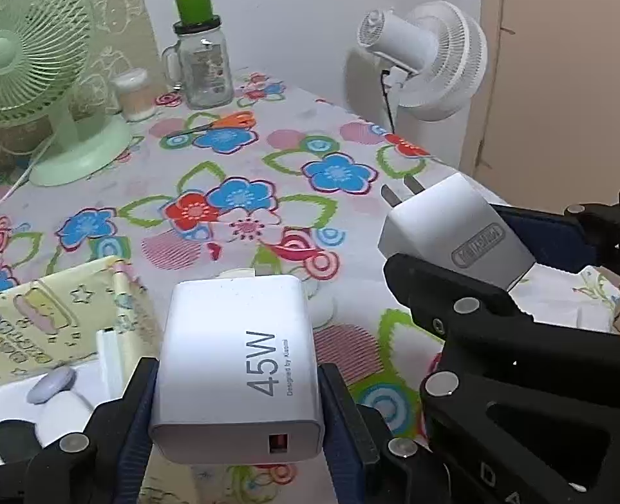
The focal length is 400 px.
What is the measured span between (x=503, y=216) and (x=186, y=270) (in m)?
0.271

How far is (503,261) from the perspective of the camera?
0.124 metres

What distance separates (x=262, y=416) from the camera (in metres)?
0.090

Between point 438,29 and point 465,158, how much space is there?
766mm

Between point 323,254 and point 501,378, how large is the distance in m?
0.275

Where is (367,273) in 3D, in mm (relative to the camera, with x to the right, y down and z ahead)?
(49, 18, 334)

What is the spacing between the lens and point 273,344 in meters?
0.108

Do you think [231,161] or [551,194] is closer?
[231,161]

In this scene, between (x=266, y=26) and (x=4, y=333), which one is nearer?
(x=4, y=333)

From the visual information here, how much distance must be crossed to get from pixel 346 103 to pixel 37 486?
1006 millimetres

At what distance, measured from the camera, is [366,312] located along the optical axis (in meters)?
0.307

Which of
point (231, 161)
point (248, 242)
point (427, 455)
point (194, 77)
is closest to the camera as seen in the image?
point (427, 455)

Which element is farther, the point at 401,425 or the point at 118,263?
the point at 401,425

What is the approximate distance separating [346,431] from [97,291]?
0.200m

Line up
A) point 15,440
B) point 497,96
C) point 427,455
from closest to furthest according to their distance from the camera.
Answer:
point 427,455, point 15,440, point 497,96

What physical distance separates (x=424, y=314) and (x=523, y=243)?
0.052 m

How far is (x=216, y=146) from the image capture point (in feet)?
1.598

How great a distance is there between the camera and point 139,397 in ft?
0.284

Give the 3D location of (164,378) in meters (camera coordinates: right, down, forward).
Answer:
(-0.038, 0.033, 0.096)

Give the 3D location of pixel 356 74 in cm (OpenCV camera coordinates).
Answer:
(13.0, -44.0, 92.0)

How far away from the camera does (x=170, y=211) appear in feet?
1.310

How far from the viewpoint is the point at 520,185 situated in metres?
1.285

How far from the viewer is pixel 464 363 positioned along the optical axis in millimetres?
83
